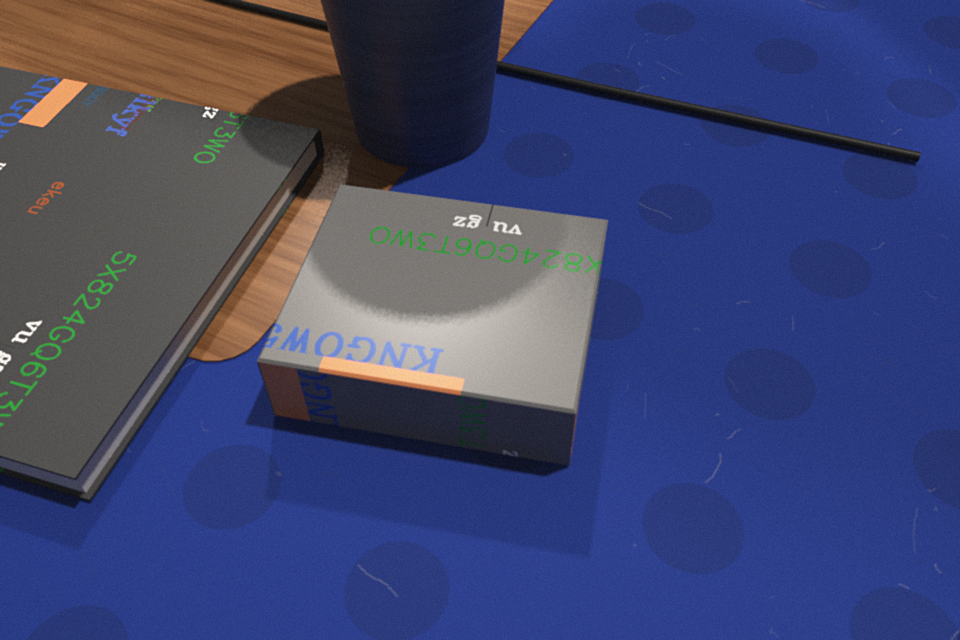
Of pixel x=135, y=95 and the box at x=440, y=323, which lies nearer to the camera? The box at x=440, y=323.
What depth would a depth sensor at the camera report for pixel x=594, y=344? 10.7 inches.
Need the closer of pixel x=210, y=73 and pixel x=372, y=201 to the camera. Pixel x=372, y=201.
camera distance: pixel x=431, y=348 less than pixel x=165, y=170? Reply YES or NO. YES.
what is distance of pixel x=77, y=376 to the camera 9.8 inches.
